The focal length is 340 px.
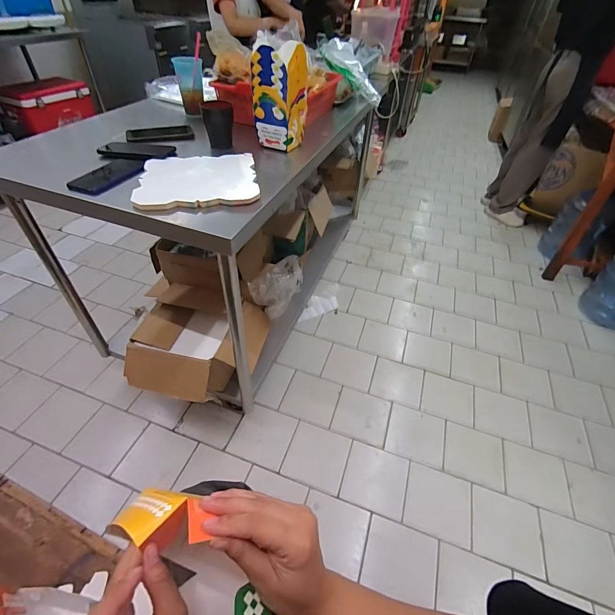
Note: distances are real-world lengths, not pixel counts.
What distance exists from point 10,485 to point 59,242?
70.50 inches

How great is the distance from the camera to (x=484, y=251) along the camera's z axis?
7.210 ft

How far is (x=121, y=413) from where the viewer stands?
1275mm

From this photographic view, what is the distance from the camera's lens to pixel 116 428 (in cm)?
123.3

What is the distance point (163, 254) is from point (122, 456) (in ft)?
2.370

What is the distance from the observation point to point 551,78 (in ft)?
6.650

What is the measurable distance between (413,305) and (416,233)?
2.486ft

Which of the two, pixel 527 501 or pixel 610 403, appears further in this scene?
pixel 610 403

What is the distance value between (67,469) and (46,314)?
2.658 feet

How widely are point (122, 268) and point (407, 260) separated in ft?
5.486

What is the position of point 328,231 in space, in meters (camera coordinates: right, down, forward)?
(0.111, -0.401, 1.772)

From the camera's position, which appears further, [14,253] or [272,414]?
[14,253]

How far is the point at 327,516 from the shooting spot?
1.054 meters

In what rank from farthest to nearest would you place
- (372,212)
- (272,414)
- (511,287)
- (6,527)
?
(372,212)
(511,287)
(272,414)
(6,527)

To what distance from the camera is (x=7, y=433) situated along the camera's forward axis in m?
1.228

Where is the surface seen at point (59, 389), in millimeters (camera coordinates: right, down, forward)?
(-1008, 333, 1362)

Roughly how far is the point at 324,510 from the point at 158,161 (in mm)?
1101

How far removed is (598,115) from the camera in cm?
185.8

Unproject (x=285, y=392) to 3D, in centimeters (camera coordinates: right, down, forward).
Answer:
(-8.7, 33.9, 134.6)

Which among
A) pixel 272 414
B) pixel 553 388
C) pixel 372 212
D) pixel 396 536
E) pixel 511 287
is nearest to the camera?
pixel 396 536

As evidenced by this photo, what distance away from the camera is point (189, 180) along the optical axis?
2.432ft

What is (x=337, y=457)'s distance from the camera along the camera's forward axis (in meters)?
1.179
